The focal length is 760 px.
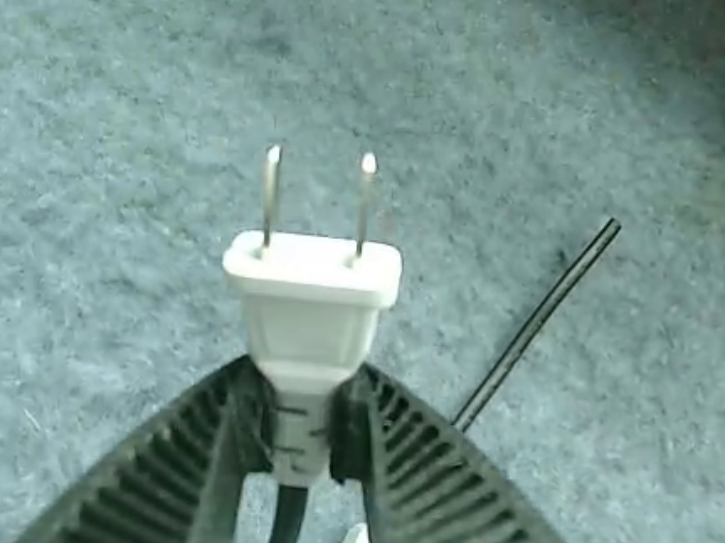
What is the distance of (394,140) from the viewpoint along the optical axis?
0.932ft

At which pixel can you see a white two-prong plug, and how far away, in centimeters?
(313,278), 10.1 centimeters

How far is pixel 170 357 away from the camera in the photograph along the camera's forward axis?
0.779 ft

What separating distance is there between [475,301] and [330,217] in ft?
0.192

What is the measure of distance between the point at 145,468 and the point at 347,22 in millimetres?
242

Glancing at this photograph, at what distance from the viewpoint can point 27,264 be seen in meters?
0.239

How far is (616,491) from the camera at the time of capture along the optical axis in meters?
0.249

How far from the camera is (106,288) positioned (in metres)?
0.241

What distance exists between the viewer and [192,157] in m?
0.264

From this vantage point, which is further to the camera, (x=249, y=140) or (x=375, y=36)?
(x=375, y=36)

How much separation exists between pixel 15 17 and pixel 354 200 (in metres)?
0.140

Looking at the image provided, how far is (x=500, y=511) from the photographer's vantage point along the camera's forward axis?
0.090 m

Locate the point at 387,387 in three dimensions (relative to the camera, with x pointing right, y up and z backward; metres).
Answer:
(0.004, -0.017, -0.113)

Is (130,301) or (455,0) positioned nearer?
(130,301)

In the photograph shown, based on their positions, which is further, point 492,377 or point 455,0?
point 455,0

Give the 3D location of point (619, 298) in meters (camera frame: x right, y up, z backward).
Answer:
(0.093, -0.010, -0.277)

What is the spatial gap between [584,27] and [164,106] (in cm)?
18.1

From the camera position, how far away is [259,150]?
0.890ft
